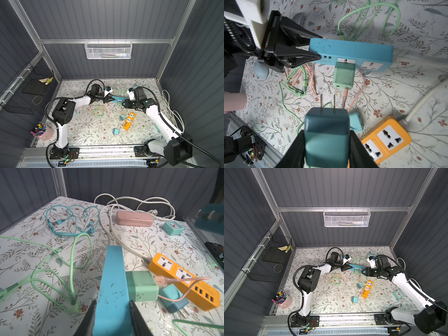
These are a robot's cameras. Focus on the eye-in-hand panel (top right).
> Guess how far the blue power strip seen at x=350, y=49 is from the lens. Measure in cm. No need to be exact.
16
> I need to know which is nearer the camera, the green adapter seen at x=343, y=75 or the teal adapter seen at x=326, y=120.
teal adapter
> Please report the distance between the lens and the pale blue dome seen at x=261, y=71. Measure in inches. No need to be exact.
16
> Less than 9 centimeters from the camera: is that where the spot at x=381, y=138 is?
No
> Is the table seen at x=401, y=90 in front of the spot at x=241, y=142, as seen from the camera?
Yes
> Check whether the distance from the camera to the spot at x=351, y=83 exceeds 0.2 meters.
No
